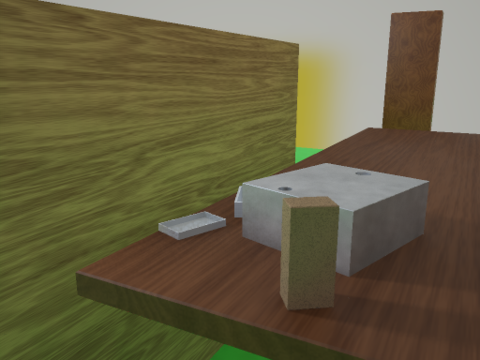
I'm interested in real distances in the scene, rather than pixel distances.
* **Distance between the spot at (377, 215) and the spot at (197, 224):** 0.243 metres
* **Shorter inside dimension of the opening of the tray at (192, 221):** 0.044 metres
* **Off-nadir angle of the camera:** 76 degrees
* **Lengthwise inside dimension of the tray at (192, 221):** 0.075 metres
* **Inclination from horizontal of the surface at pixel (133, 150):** 90 degrees
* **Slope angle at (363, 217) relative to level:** 90 degrees
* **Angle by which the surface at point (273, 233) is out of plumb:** 0 degrees
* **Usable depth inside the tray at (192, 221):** 0.008 metres
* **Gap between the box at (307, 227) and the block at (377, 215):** 0.045 metres
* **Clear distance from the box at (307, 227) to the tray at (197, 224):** 0.178 metres
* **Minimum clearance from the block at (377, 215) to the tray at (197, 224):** 0.043 metres
